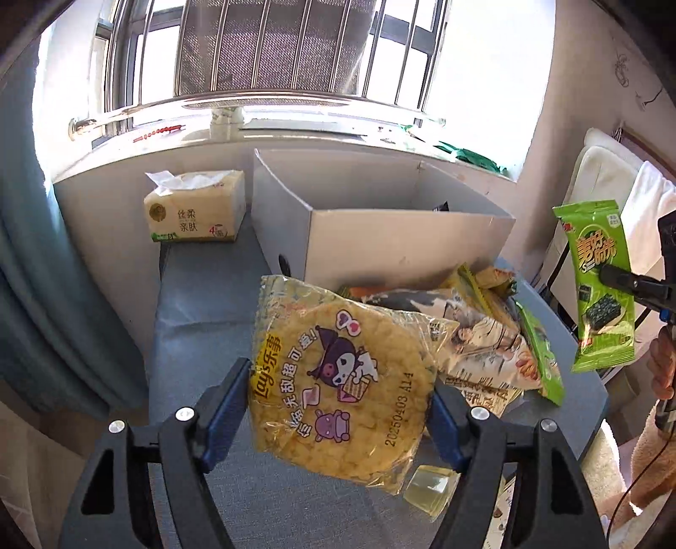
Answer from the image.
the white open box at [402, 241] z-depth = 22.1 cm
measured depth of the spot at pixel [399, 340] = 9.7 cm
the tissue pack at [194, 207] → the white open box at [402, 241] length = 25.4 cm
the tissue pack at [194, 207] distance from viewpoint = 28.6 cm
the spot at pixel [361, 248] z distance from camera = 21.1 cm
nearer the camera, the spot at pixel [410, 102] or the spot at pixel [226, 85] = The spot at pixel [226, 85]
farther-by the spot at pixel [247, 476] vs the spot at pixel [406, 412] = 5.1 cm
